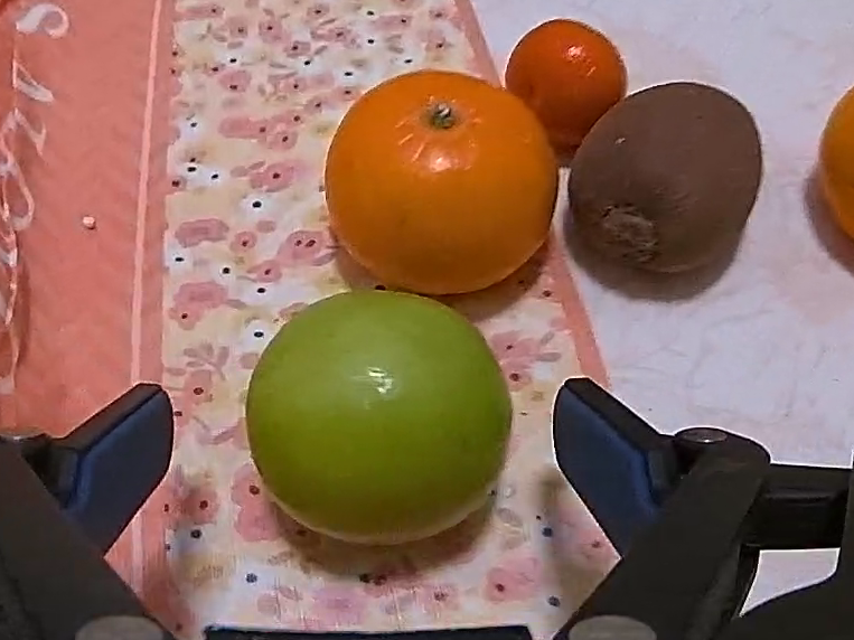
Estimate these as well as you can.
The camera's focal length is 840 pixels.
What depth would a depth sensor at the camera report for the brown kiwi?
198 mm
The small tangerine vs the green apple, which is nearer the lens?
the green apple
Before I pick it up, is the green apple wider than 21 mm? Return a boolean.
true
Kindly provide the distance between the small tangerine at (565, 82) and the brown kiwi at (666, 177).
47 mm
